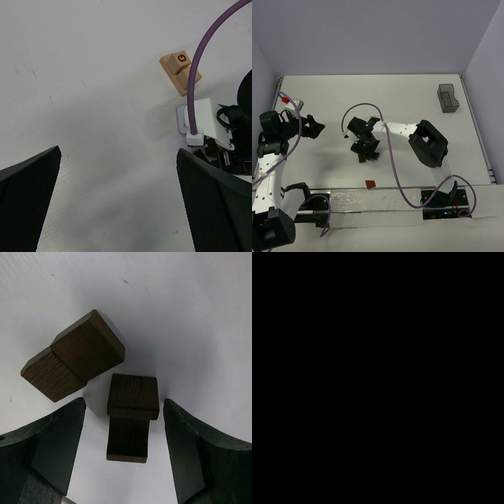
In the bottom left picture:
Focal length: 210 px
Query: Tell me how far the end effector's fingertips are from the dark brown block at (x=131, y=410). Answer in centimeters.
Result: Around 3.1 cm to the dark brown block at (x=131, y=410).
